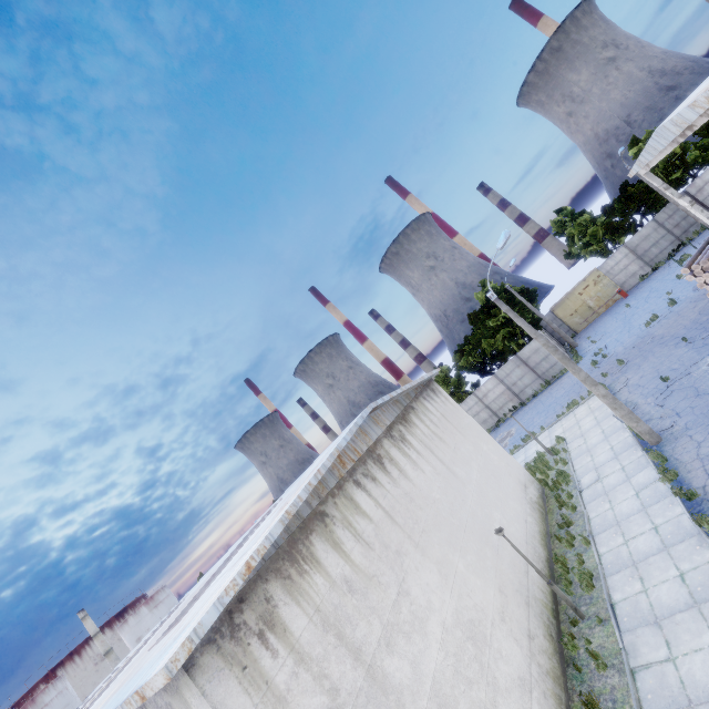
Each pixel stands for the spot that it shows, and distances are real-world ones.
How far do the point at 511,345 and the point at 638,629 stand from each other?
96.5ft

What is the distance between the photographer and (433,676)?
7.32 meters

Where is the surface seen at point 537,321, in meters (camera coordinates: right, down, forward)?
(17.67, -3.15, 34.16)

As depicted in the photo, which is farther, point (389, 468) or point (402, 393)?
point (402, 393)

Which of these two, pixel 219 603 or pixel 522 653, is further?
pixel 522 653

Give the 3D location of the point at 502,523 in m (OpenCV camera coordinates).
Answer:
(5.54, 6.33, 13.28)

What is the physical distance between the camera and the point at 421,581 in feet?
29.3

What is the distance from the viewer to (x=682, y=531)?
33.9ft

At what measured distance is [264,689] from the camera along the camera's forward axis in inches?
216

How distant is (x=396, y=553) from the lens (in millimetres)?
9062

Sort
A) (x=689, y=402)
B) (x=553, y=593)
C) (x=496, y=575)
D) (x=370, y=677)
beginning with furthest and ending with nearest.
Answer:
(x=689, y=402), (x=553, y=593), (x=496, y=575), (x=370, y=677)

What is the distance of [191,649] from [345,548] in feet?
13.0

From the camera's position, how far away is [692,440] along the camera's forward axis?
12852 millimetres

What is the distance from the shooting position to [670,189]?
22984 millimetres

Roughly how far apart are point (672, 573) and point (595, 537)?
3.30 metres

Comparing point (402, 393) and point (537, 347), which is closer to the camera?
point (402, 393)

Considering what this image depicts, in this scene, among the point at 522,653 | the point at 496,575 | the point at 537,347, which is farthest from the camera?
the point at 537,347

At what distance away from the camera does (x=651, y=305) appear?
27266 mm

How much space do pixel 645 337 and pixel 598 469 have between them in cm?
1288

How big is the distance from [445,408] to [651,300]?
2257 cm

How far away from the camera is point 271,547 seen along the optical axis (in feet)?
23.5

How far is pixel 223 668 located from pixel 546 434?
23.3m

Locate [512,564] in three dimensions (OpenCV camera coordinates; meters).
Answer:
(5.26, 6.99, 11.80)
